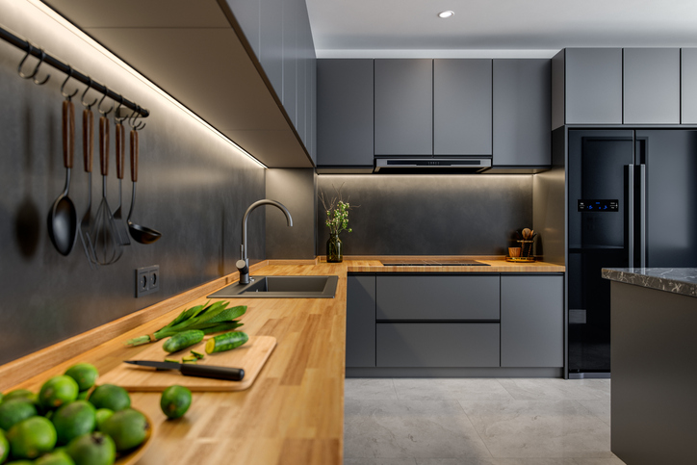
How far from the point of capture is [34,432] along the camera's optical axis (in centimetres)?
41

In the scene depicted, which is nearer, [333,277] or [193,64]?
[193,64]

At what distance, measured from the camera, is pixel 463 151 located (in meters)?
3.09

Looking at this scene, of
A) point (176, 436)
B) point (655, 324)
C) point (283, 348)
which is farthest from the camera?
point (655, 324)

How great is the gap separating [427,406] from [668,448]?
47.3 inches

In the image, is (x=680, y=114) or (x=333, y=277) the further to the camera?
(x=680, y=114)

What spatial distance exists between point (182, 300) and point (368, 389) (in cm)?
162

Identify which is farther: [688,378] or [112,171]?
[688,378]

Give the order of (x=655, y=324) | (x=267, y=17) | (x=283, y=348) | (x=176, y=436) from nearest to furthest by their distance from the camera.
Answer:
(x=176, y=436) < (x=283, y=348) < (x=267, y=17) < (x=655, y=324)

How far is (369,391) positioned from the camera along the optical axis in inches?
104

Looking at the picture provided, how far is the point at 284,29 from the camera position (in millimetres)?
1563

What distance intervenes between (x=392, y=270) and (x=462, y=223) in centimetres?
101

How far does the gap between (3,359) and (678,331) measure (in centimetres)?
208

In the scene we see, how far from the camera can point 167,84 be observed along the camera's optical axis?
1.31 m

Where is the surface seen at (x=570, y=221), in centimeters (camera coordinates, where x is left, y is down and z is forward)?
(-166, -8, 284)

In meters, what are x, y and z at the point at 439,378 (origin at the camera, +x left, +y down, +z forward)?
(-0.69, 1.10, 2.87)

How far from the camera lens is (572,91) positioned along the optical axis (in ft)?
9.39

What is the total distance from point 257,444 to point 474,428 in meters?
1.94

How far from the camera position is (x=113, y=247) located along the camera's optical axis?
1.12m

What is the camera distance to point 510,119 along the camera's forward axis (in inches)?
121

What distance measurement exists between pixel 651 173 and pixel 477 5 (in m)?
1.76

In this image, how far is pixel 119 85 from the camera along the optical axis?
3.85 ft

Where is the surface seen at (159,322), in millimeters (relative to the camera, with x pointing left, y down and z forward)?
(639, 302, 1283)
